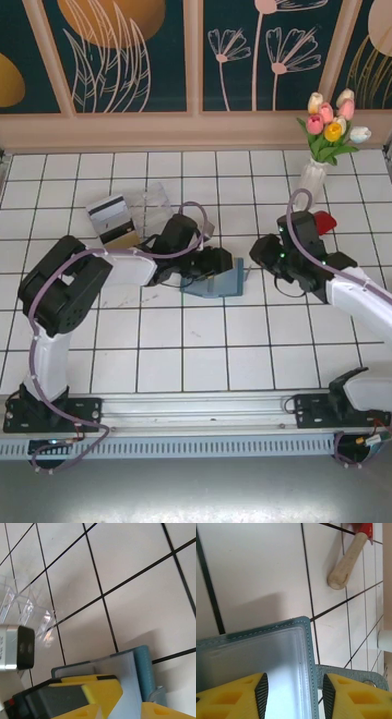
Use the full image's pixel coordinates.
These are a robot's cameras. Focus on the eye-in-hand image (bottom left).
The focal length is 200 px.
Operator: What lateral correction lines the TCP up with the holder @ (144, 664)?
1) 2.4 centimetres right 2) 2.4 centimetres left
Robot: 1)
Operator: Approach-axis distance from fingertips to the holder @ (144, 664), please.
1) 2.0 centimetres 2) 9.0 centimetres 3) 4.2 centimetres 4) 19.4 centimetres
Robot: 2)
